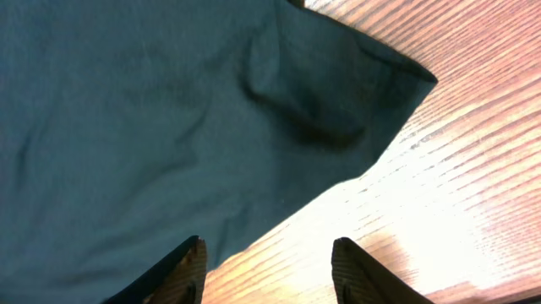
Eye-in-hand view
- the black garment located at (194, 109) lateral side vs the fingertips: left
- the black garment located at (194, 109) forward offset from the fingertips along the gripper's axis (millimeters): 140
